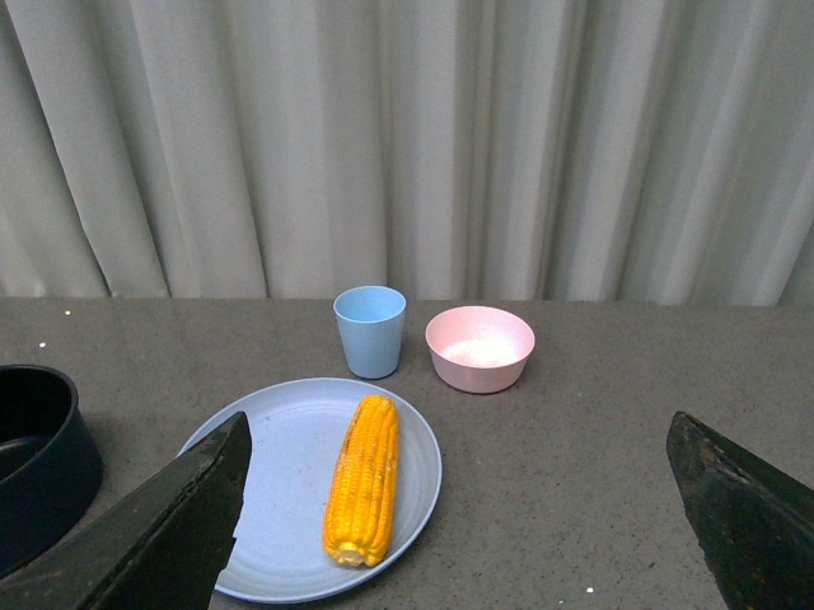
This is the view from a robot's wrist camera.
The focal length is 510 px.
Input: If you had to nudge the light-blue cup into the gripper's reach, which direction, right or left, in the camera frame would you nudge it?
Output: Right.
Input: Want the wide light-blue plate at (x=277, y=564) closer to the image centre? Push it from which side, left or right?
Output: Left.
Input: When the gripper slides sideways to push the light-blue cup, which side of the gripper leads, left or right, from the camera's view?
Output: Left.
